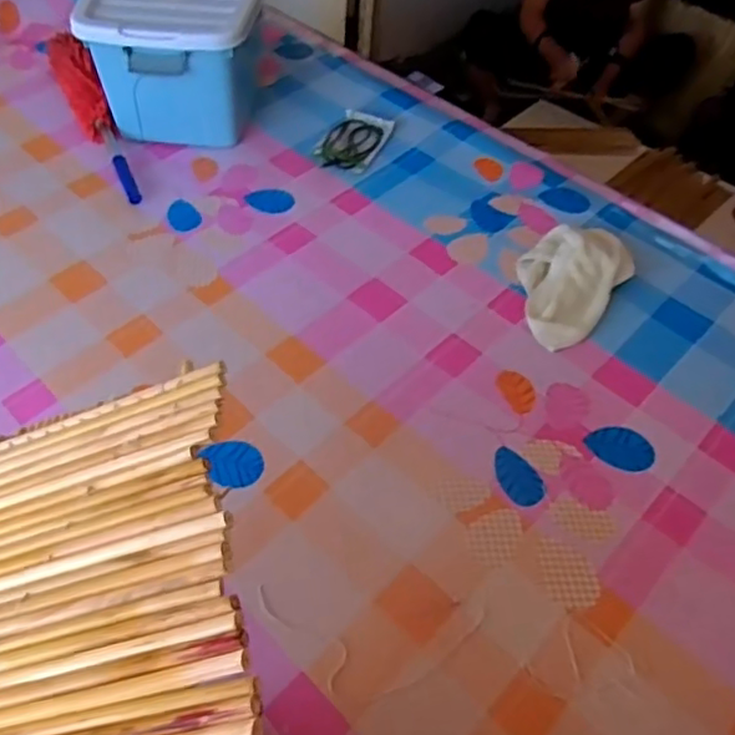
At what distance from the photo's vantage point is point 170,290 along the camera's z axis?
106.0cm

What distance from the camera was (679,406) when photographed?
0.985 meters

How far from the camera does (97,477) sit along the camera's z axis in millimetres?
418

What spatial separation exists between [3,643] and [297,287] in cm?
77.2

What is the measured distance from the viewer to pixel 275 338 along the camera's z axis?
1030 millimetres

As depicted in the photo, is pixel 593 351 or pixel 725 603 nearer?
pixel 725 603

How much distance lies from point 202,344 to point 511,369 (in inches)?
17.64

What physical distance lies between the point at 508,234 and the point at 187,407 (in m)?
0.854

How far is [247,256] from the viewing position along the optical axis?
111.4cm

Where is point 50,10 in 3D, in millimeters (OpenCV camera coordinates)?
(-681, -766, 1466)

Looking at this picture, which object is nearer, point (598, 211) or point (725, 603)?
point (725, 603)

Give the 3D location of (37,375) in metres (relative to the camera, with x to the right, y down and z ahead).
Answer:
(-0.457, 0.011, 0.943)

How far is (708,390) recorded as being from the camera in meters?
1.003

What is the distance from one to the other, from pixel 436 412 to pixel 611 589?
309 mm

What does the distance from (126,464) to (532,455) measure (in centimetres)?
63.0

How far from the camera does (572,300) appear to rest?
3.490 ft

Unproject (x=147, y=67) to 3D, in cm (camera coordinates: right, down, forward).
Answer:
(-36.2, -49.3, 113.0)

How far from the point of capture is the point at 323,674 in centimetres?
74.6

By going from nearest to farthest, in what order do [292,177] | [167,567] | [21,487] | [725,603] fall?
[167,567] < [21,487] < [725,603] < [292,177]

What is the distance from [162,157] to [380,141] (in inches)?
15.67

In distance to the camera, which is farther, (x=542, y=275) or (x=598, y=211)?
(x=598, y=211)

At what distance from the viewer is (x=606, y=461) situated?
92.9 cm

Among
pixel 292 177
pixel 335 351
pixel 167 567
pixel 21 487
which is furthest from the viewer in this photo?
pixel 292 177
